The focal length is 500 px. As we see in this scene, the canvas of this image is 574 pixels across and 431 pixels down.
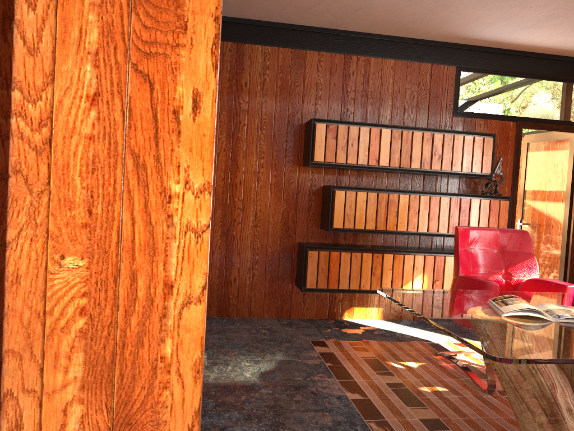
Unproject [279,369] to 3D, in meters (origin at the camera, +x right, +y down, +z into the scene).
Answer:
(-0.04, 0.97, 3.15)

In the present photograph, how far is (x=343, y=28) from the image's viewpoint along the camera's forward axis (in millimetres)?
4334

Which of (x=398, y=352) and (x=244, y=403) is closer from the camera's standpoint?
(x=244, y=403)

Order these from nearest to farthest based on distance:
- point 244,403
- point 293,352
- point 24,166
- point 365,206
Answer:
point 24,166
point 244,403
point 293,352
point 365,206

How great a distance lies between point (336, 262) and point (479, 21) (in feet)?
7.42

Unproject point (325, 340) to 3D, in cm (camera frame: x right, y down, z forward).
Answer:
(30, 97, 385)

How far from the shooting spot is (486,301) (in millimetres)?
2486

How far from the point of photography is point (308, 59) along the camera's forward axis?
14.3 feet

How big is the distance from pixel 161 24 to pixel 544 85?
4833 millimetres

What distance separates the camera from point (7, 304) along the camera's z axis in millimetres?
837

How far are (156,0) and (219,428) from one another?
2.01 metres

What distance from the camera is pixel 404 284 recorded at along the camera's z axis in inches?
169

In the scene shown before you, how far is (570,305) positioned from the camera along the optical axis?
2.51m

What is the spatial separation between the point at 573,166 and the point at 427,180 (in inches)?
61.7

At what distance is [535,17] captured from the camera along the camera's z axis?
3.82 meters

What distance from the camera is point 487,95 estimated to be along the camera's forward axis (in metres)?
4.68

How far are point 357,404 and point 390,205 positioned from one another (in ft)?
6.44

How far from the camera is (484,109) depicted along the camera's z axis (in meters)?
4.68

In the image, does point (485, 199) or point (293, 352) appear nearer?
point (293, 352)

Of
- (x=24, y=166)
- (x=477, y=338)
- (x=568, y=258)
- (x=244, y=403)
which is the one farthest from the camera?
(x=568, y=258)

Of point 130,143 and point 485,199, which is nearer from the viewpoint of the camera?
point 130,143

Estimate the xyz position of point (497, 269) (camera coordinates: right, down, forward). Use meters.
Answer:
(1.50, 0.38, 3.54)

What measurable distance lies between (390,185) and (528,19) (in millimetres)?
1698
